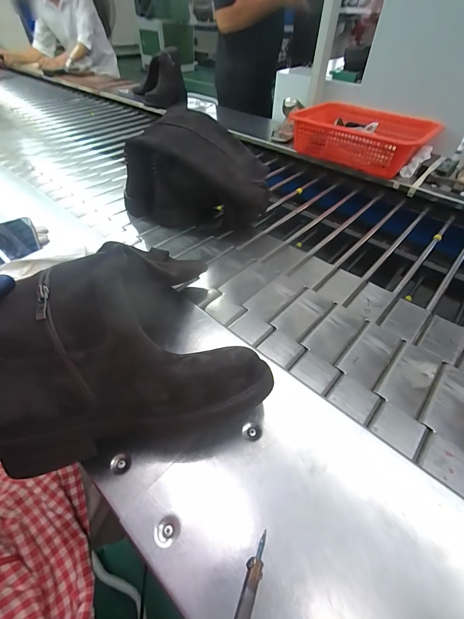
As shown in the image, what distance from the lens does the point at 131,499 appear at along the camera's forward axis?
0.291m

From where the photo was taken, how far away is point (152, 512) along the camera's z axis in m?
0.284

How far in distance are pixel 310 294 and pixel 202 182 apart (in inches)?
13.75

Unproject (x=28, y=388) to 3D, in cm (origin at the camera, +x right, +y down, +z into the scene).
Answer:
(-18.2, 7.1, 25.3)

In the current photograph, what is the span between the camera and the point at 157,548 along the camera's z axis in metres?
0.266

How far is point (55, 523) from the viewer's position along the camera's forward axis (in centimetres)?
39.1

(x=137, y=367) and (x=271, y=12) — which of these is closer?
(x=137, y=367)

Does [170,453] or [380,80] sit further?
[380,80]

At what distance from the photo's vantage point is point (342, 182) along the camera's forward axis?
918 mm

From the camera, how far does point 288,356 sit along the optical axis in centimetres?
45.5

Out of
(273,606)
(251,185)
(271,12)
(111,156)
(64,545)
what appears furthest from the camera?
(271,12)

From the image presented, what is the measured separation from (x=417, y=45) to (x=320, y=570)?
1415 mm

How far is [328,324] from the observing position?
1.653 ft

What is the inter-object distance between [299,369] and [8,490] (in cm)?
45.4

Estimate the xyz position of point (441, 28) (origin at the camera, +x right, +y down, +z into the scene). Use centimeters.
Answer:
(67.1, -90.1, 90.7)

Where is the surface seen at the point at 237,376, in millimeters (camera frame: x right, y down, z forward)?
(6, 67, 286)

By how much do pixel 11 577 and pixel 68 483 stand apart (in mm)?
119

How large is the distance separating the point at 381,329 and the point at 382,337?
0.71 inches

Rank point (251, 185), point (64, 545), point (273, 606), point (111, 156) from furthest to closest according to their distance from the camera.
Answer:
point (111, 156)
point (251, 185)
point (64, 545)
point (273, 606)

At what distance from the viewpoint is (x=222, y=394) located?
0.281m

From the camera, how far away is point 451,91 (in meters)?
1.097

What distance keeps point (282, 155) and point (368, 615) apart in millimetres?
1149

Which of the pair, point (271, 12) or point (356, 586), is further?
point (271, 12)
